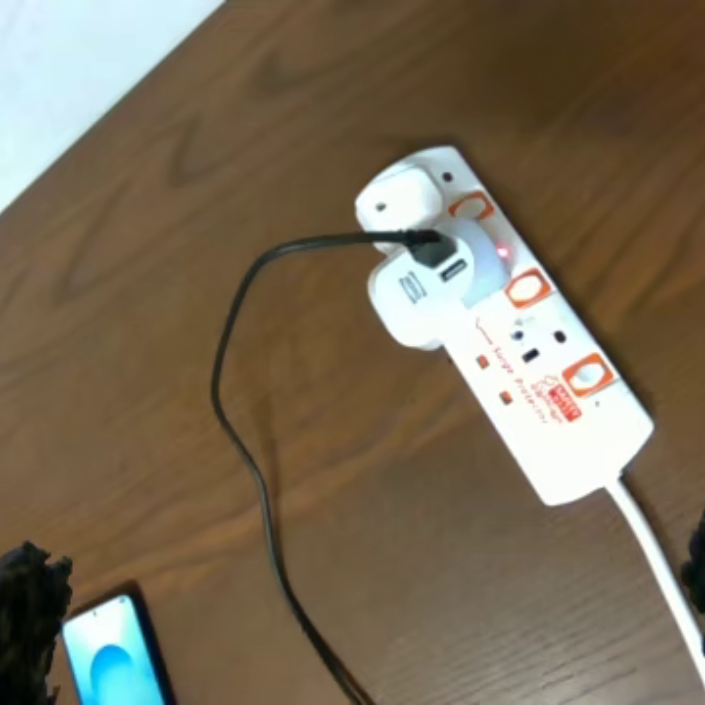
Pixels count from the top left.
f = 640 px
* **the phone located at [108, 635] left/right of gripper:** Left.
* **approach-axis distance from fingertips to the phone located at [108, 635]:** 0.243 m.
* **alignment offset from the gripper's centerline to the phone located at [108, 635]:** 0.168 m left, then 0.290 m down.
